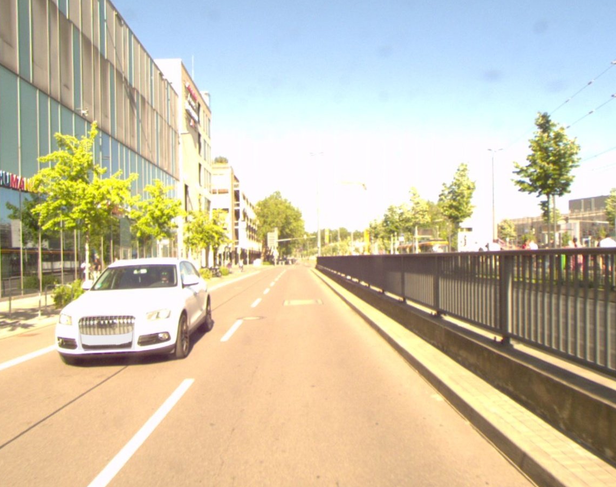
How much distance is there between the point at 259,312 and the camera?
580 inches

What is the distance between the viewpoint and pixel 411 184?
38.6 meters

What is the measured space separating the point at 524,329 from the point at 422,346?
3.18m

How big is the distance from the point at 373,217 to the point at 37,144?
1639 inches

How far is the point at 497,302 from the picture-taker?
204 inches

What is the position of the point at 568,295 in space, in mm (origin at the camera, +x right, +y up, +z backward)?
(2030, -410, -3901)

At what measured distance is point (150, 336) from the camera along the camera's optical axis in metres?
6.95

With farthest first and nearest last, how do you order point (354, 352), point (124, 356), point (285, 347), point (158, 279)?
point (158, 279)
point (285, 347)
point (354, 352)
point (124, 356)

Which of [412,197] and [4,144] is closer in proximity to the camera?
[4,144]

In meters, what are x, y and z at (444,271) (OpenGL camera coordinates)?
(1.96, -0.42, -7.14)

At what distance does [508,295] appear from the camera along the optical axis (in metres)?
4.99

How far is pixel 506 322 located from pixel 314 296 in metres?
14.7

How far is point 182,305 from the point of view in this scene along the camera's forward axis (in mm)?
7977

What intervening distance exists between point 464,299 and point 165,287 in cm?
543

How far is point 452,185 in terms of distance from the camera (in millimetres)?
28895

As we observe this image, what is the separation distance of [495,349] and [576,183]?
14005mm

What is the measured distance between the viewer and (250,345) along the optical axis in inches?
368

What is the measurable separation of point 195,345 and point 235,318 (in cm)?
411

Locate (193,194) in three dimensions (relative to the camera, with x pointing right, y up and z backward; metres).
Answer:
(-12.28, 5.06, -51.90)

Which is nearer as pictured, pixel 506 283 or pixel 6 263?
pixel 506 283

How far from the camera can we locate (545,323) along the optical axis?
4.33 meters

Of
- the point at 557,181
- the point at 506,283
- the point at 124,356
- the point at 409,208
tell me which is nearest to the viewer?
the point at 506,283

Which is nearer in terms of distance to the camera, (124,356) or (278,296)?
(124,356)
